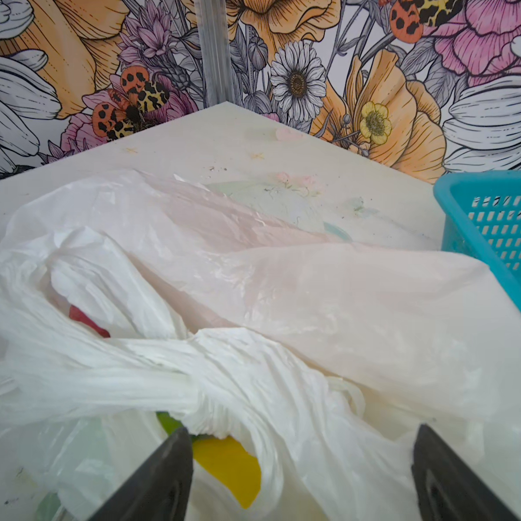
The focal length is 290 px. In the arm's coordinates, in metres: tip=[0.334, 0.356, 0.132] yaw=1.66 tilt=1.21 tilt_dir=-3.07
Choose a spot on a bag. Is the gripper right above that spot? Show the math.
Bag: pixel (138, 248)
Where the gripper would land: (290, 502)
Offset right in the image ≈ -0.087 m
Offset up in the image ≈ 0.092 m
Image right, in the arm's axes = (cos(yaw), sin(yaw)) = (cos(1.66), sin(1.66)) = (-0.089, 0.996)
Image up, in the arm's axes = (-sin(yaw), cos(yaw)) = (-0.996, -0.089)
Move = offset right × image right + offset up × image up = -0.087 × (-0.089, 0.996) + 0.092 × (-0.996, -0.089) = (-0.084, -0.095) m
New position = tip + move = (0.334, 0.356) + (-0.084, -0.095) = (0.250, 0.261) m
Distance to move = √((-0.084)² + (-0.095)²) = 0.127 m
Lined up (within 0.02 m)? 0.127 ≥ 0.02, so no
